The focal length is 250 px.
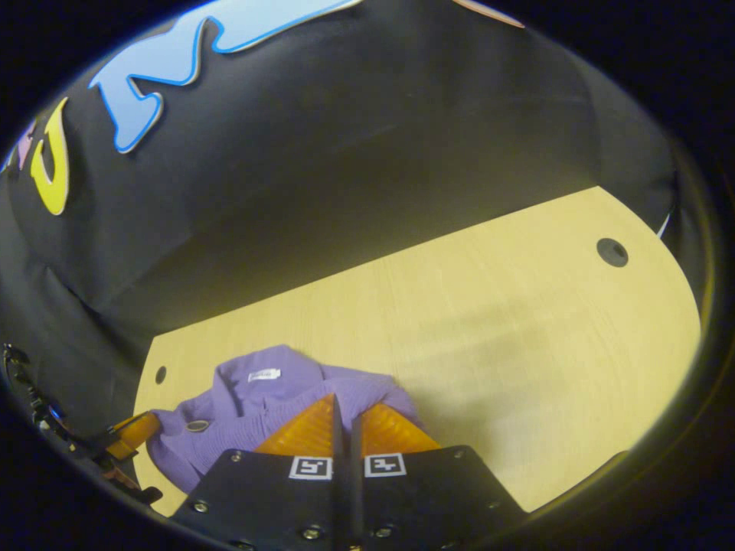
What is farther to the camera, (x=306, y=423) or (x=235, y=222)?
(x=235, y=222)

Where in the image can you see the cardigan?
(251, 414)

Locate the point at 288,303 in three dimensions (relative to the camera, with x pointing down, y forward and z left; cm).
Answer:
(5.2, 38.5, 12.9)

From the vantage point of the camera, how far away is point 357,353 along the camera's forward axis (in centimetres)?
27.7

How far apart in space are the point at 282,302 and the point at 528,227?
41.4 centimetres

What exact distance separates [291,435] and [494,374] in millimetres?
199

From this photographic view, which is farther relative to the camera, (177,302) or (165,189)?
(177,302)

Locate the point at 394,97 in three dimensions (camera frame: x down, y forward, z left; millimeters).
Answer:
(-211, 194, -34)

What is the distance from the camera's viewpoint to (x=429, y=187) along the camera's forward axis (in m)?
0.289

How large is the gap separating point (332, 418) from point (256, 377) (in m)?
0.235

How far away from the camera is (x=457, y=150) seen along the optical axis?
0.250 metres

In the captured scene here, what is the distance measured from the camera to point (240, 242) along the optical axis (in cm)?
31.3

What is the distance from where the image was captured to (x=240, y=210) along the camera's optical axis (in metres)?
0.275

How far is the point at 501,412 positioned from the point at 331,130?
0.358m

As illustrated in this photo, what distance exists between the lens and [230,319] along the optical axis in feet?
1.367

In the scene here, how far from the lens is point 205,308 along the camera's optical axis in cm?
41.9

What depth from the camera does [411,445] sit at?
0.077 meters
